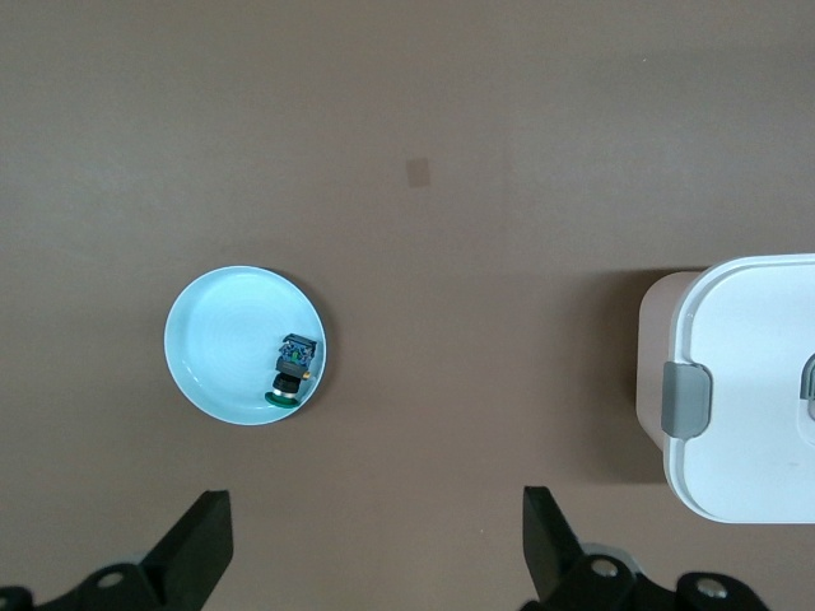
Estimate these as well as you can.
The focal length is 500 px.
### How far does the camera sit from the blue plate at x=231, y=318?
56.7 centimetres.

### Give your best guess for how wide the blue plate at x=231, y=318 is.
18.3 centimetres.

